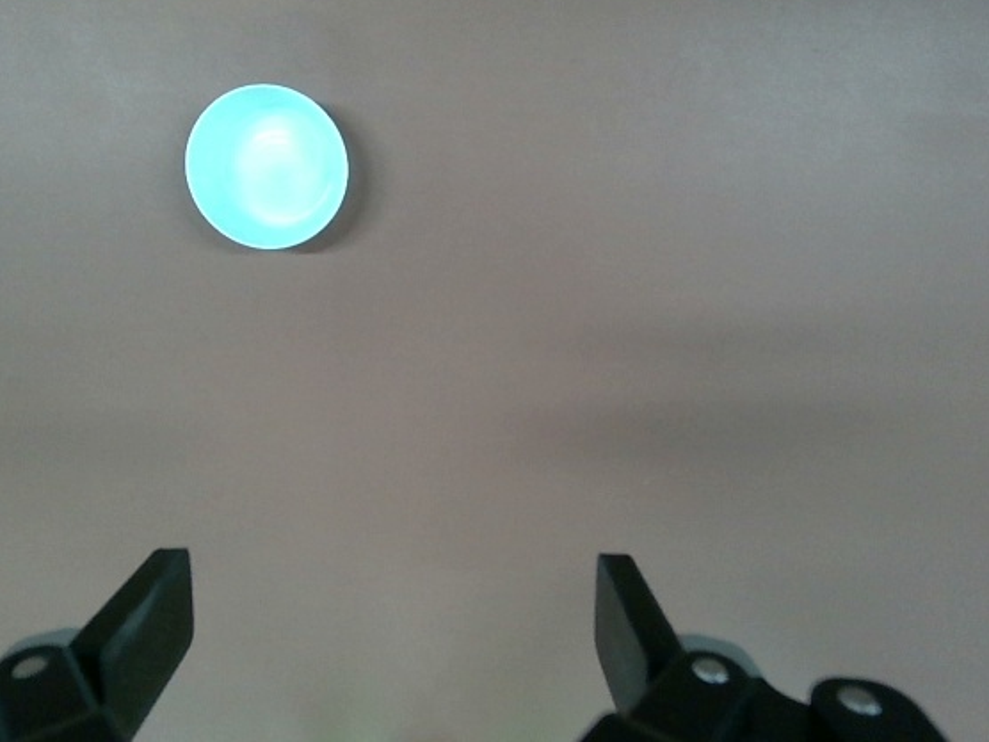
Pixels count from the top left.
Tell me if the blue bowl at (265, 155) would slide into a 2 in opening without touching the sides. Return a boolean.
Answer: False
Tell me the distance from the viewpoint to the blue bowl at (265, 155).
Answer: 54.3 cm.
